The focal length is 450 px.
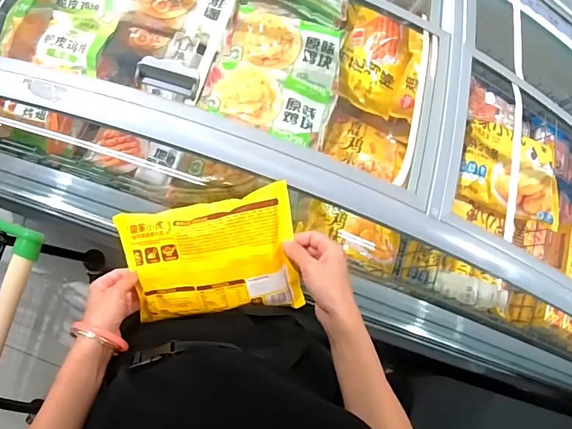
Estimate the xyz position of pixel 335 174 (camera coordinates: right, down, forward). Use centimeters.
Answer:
(6.6, -5.2, 59.4)

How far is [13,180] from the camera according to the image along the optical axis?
0.66 meters

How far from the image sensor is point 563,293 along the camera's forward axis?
2.151 ft

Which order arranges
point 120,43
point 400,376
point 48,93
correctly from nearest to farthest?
point 48,93 → point 120,43 → point 400,376

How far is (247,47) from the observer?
0.87 m

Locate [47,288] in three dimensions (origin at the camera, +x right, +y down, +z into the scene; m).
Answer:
(-0.744, 0.227, 1.259)

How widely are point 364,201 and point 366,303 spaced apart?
0.25 m

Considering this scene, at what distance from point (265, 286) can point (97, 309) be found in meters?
0.20

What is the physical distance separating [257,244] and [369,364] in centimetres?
18.6

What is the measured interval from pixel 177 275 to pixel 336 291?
0.20m

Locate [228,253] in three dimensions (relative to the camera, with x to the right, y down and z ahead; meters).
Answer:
(-0.067, 0.046, 0.521)

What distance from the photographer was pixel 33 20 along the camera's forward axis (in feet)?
2.46

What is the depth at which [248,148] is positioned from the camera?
1.867 feet

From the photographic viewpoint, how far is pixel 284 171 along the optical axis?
0.57m

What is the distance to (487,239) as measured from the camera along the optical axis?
62.8 cm

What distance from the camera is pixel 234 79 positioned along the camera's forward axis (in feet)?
2.70

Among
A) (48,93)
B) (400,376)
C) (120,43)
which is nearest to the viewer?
(48,93)

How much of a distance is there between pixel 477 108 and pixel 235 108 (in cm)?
70.1

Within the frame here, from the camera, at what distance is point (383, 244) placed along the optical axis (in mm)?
1078

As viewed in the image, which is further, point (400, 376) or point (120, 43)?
point (400, 376)

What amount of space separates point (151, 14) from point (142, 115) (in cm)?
39.4

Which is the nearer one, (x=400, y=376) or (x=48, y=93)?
(x=48, y=93)
